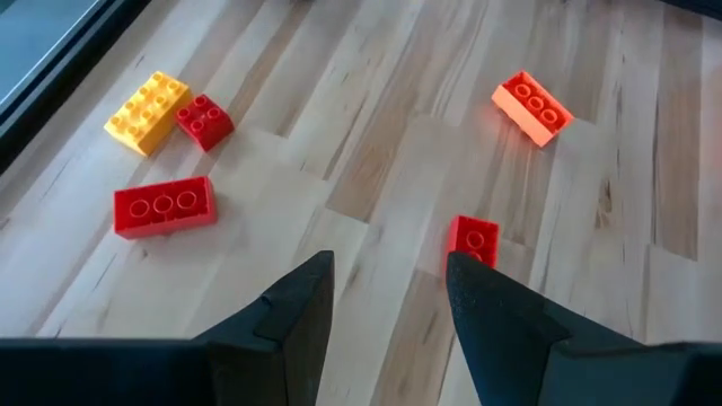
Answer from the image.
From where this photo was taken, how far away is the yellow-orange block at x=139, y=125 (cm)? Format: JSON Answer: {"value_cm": 28}
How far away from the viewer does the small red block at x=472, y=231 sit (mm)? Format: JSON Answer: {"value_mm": 271}
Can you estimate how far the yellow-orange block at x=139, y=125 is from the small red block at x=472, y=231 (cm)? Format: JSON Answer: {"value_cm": 27}
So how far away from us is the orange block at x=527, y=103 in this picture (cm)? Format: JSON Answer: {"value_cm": 32}
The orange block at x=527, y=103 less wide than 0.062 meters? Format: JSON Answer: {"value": true}
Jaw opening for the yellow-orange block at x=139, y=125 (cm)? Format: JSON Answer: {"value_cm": 4}
